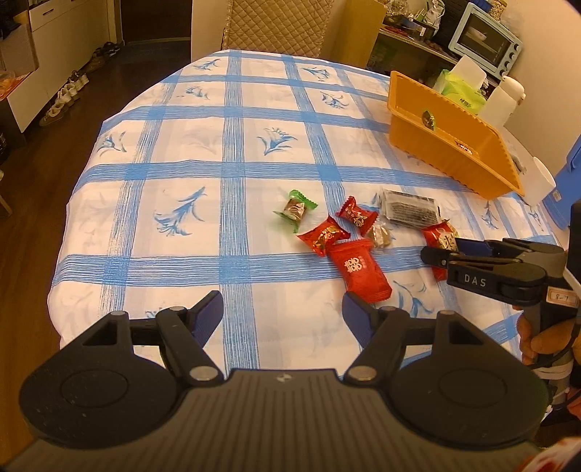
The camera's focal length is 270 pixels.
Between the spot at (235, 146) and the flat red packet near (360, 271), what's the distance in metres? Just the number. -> 0.208
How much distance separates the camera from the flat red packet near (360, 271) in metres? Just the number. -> 0.229
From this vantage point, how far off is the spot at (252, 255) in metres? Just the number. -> 0.245
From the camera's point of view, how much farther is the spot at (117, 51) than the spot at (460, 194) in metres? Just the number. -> 1.549
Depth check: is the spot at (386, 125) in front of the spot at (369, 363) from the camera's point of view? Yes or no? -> no
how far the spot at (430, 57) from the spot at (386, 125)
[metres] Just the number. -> 1.247
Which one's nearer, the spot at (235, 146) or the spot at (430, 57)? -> spot at (235, 146)
